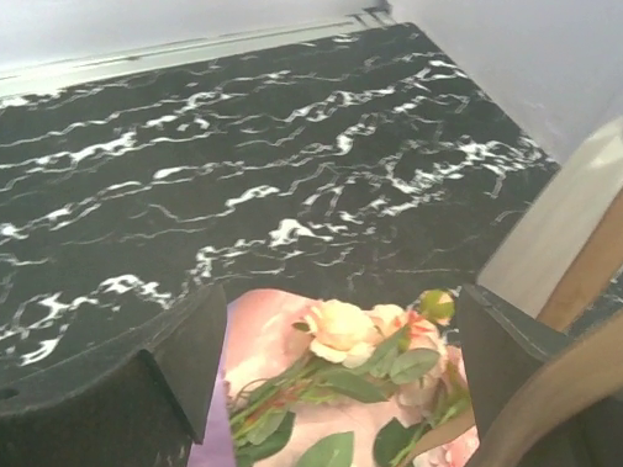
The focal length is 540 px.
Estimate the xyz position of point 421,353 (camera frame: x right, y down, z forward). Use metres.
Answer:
(0.080, 0.086, 0.382)

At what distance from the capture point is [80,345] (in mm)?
407

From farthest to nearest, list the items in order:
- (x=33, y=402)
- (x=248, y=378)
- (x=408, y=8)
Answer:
(x=408, y=8)
(x=248, y=378)
(x=33, y=402)

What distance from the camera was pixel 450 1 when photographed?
0.693 meters

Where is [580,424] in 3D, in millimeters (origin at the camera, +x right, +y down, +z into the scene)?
(36, 26, 70)

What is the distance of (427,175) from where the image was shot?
57.4cm

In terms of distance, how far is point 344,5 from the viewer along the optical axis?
0.812 meters

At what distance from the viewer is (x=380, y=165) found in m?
0.571

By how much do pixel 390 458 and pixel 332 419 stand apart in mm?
50

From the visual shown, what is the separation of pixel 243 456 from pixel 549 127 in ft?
1.651

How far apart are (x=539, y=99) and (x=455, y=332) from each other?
0.330 m

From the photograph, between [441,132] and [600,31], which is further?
[441,132]

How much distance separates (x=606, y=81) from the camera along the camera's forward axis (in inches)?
21.34

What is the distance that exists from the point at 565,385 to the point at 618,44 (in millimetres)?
565

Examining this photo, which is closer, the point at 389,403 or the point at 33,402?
the point at 33,402

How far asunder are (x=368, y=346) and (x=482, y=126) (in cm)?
37.8

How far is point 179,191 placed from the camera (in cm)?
50.7

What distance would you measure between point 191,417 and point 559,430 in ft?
0.246

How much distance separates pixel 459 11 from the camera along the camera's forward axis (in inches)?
26.94

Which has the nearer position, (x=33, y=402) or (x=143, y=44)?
(x=33, y=402)

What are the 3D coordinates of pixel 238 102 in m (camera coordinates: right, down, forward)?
(-0.079, -0.144, 0.593)

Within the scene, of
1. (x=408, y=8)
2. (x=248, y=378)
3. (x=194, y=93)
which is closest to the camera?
(x=248, y=378)

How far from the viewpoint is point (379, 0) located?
819 millimetres
